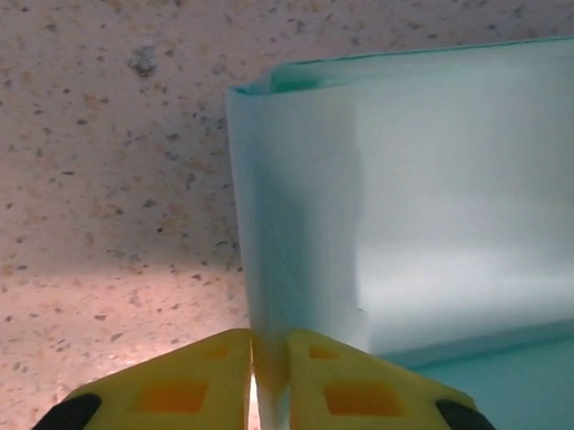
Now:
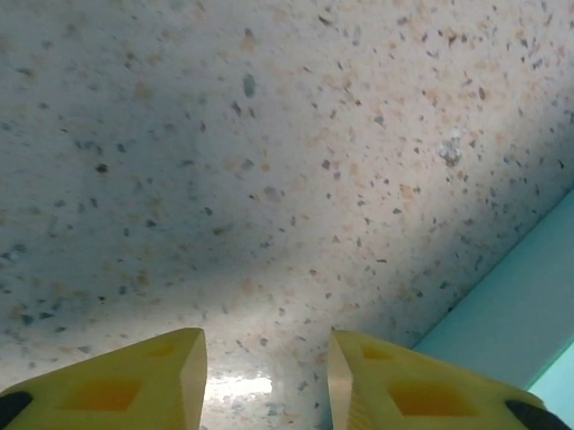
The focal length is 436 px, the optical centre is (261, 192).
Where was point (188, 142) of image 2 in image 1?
out of view
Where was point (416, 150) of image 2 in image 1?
[99, 59]
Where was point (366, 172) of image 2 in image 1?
[41, 80]
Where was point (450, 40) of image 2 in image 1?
out of view
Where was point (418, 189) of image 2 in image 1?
[106, 100]
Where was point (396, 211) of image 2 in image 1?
[80, 122]
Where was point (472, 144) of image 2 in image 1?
[168, 53]
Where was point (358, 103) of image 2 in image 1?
[25, 9]
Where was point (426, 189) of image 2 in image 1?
[115, 100]
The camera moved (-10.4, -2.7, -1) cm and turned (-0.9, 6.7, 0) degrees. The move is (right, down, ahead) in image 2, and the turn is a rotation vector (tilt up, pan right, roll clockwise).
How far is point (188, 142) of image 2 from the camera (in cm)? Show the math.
In image 1: out of view, so can't triangulate
Depth by eye ~ 10.7 cm
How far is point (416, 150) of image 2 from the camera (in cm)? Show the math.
In image 1: (99, 59)
Lens distortion: small
Corrected for the turn = (99, 59) rotated by (0.9, -6.7, 0) degrees = (37, 44)
Shift in x = 37 - 416 = -379 px
Pixels from centre = 37 - 261 = -224 px
Depth = (focal length * move right - pixels from centre * move ahead) / shift = (436 * (-10.4) - (-224) * (-1)) / (-379) = (-4534.4 - 224) / (-379) = -4758.4 / (-379) = 12.6 cm
